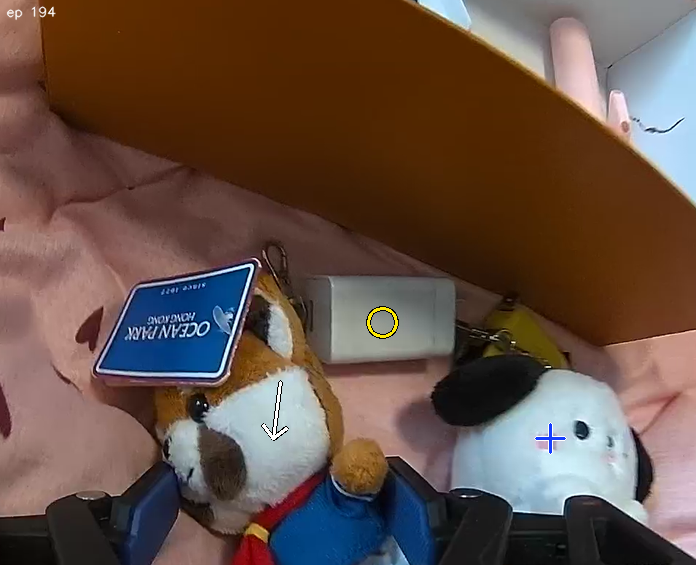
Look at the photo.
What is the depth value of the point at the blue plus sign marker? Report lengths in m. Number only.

0.172

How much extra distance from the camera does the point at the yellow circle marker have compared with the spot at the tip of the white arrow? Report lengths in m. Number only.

0.069

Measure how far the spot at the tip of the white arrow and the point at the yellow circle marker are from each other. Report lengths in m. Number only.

0.080

